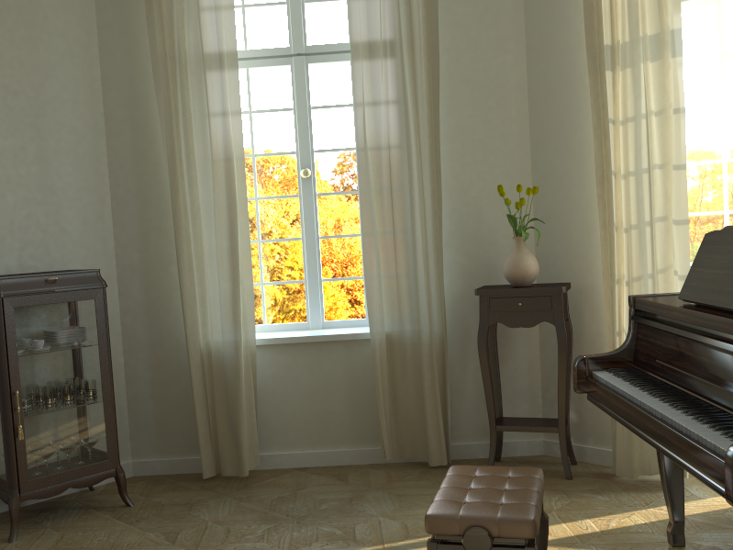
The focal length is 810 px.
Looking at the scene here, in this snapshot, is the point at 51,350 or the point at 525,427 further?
the point at 525,427

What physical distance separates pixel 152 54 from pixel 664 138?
301 cm

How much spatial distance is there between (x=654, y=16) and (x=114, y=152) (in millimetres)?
3275

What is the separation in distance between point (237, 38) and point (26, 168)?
64.6 inches

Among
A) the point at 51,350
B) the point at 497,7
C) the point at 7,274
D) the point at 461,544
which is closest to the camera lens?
the point at 461,544

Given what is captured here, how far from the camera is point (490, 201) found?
5198mm

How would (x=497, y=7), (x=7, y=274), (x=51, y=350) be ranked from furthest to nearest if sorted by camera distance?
(x=497, y=7), (x=7, y=274), (x=51, y=350)

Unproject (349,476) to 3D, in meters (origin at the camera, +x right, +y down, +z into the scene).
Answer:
(-0.10, 1.24, 5.02)

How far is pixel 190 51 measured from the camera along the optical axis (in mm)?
4987

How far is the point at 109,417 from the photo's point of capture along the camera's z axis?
4562 millimetres

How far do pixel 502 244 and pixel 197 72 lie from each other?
2.18m

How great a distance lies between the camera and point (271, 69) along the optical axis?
5.46 meters

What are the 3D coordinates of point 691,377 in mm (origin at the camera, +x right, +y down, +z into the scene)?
(1134, 360, 2896)

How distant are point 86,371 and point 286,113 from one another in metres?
2.17

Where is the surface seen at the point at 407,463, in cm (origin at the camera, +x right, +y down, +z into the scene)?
(26, 121, 523)

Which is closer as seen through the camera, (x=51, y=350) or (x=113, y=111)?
(x=51, y=350)

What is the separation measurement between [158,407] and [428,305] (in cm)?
188

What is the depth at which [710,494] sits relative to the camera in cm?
438

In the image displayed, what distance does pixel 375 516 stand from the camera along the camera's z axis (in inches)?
168

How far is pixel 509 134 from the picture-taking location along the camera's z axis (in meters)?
5.18

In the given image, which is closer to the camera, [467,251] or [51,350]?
[51,350]

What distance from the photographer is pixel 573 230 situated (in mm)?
5018

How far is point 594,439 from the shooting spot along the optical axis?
5024mm
